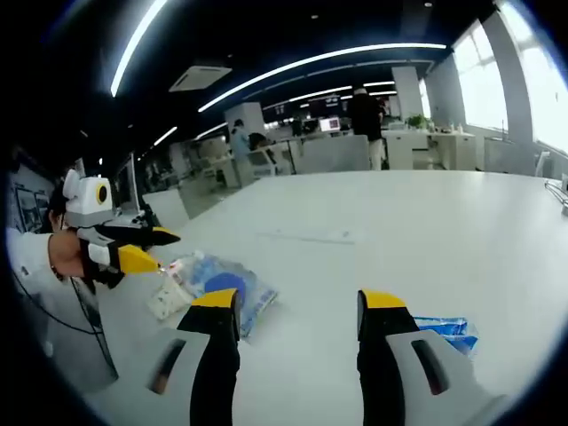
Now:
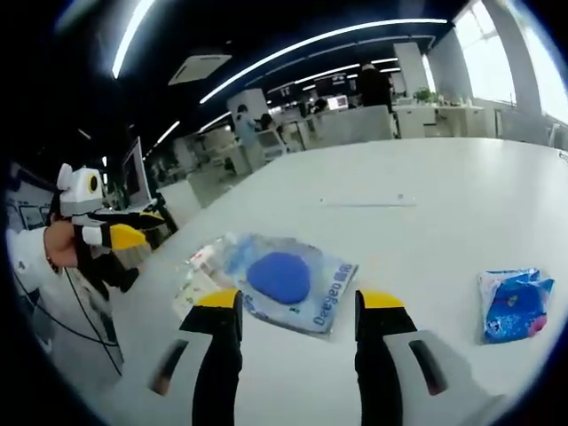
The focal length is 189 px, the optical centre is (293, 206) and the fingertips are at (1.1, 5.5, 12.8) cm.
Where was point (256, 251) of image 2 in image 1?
[213, 270]
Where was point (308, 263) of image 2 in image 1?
[247, 284]
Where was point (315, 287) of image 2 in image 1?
[246, 304]
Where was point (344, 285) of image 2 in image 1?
[265, 305]
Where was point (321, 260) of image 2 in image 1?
[255, 284]
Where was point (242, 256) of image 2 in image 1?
[203, 272]
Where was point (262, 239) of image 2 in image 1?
[218, 260]
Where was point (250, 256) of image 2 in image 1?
[209, 273]
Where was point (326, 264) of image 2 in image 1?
[257, 287]
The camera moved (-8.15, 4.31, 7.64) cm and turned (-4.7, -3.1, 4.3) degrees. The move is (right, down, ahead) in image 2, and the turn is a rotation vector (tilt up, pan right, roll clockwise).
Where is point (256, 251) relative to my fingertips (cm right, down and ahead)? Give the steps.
Same point in image 1: (213, 270)
Lens distortion: too large to triangulate
Depth by eye ≈ 31.5 cm
Right of the camera ≈ -6.6 cm
Down from the camera ≈ 7.8 cm
From the fingertips = (right, down, depth) - fingertips = (-6.6, 7.8, 31.5) - (1.1, 5.5, 12.8) = (-7.7, 2.3, 18.7) cm
Between the fingers? no
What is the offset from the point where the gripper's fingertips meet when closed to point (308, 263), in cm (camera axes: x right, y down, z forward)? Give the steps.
Same point in image 1: (247, 284)
Lens distortion: too large to triangulate
Depth by eye ≈ 26.0 cm
Right of the camera ≈ 2.1 cm
Down from the camera ≈ 8.1 cm
From the fingertips = (right, down, depth) - fingertips = (2.1, 8.1, 26.0) - (1.1, 5.5, 12.8) = (1.0, 2.6, 13.2) cm
Between the fingers? no
